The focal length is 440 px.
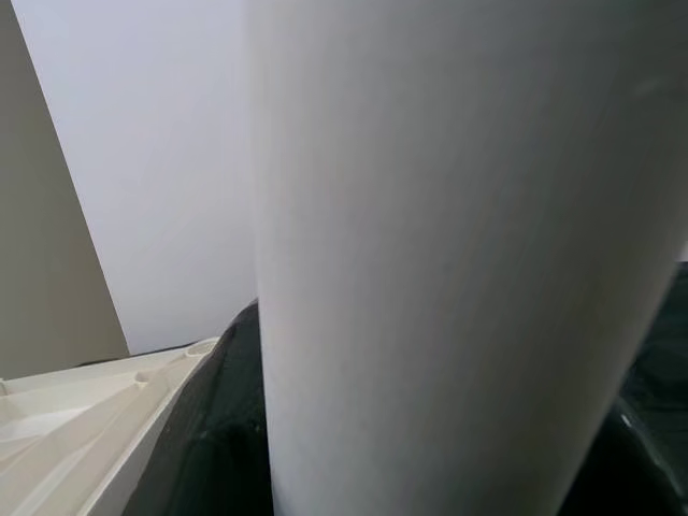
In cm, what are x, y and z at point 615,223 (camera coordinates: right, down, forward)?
(2.9, -0.3, 4.6)

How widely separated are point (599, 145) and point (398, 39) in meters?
0.022

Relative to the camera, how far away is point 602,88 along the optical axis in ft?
0.134

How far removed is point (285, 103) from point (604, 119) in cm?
3.2

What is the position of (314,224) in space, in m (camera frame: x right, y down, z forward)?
(-0.003, -0.003, 0.049)

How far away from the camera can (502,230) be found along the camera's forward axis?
45 mm

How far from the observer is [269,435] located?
0.061 meters

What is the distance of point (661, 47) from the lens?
1.58 inches

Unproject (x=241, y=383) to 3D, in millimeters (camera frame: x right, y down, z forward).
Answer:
(-15, 19, 63)

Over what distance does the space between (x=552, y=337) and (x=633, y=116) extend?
0.082ft

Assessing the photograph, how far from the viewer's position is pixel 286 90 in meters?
0.046

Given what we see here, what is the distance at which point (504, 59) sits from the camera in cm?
4.0

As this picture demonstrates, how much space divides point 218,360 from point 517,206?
4.7 centimetres

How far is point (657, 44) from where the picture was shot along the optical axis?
4.0 cm

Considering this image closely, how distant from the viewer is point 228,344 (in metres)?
0.069

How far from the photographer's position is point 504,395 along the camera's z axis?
0.053 metres

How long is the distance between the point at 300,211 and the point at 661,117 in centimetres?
3.8
